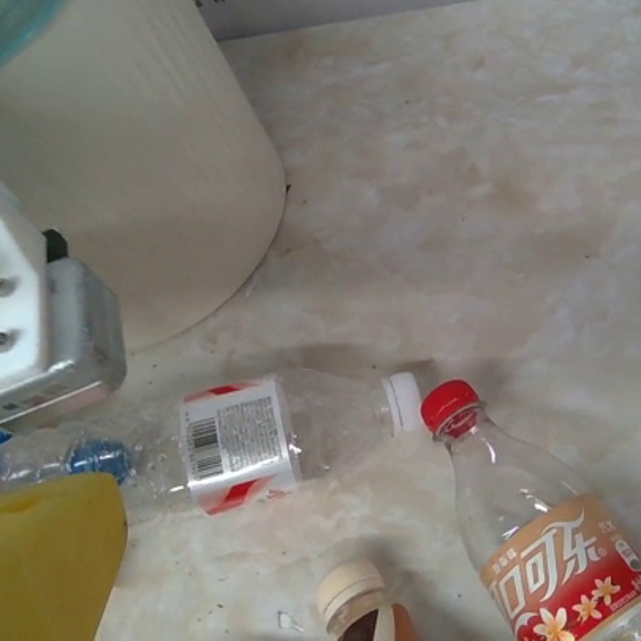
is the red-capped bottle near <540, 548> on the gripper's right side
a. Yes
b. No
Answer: a
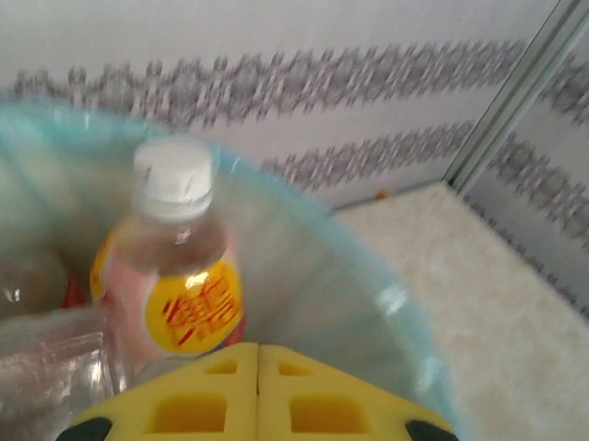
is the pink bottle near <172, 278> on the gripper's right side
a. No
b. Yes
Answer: a
